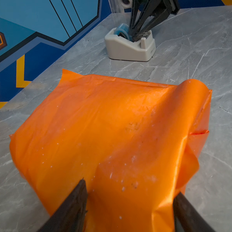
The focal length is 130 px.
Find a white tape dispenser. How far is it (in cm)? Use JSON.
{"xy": [125, 50], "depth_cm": 30.2}
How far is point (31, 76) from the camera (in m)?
0.402
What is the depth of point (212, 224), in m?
0.126
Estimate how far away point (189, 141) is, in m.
0.082
